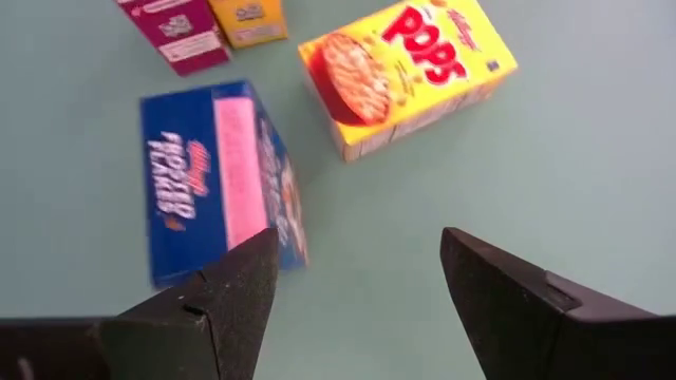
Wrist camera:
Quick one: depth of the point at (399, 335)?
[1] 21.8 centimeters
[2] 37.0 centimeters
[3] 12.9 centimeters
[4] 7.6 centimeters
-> 1
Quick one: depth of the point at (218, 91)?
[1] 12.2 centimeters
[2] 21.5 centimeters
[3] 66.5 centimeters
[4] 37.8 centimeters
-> 1
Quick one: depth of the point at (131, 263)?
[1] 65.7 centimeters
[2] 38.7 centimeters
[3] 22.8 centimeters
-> 3
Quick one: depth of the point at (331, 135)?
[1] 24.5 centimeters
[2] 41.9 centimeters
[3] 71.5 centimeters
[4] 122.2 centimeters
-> 1
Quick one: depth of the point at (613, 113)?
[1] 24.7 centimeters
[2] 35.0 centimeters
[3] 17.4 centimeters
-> 1
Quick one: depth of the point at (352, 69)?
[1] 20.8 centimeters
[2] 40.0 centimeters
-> 1
